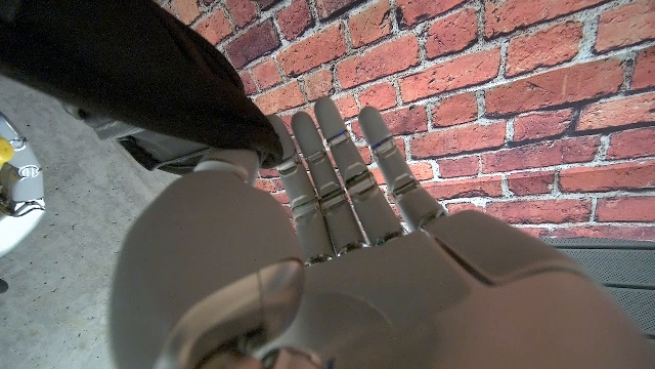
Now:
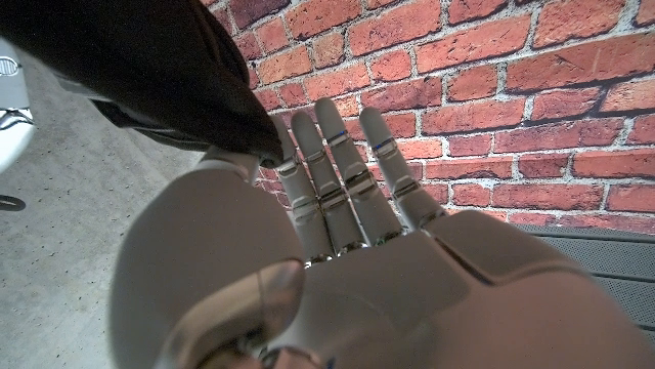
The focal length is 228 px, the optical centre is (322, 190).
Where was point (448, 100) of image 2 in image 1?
[434, 126]
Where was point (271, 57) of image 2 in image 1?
[266, 93]
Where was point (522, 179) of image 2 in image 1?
[513, 197]
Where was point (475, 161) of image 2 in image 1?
[465, 181]
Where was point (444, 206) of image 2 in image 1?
hidden
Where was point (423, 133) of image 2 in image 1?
[413, 157]
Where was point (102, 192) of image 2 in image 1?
[106, 225]
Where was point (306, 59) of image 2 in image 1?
[299, 93]
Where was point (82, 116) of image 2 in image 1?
[89, 153]
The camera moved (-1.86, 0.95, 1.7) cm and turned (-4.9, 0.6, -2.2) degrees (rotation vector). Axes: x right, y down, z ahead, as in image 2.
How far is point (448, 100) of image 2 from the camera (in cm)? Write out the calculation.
Match in image 1: (434, 126)
Lens distortion: small, but non-square pixels can throw off triangulation
Depth ~ 50.7 cm
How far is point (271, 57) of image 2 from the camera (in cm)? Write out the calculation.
Match in image 1: (266, 93)
Lens distortion: small, but non-square pixels can throw off triangulation
Depth ~ 62.1 cm
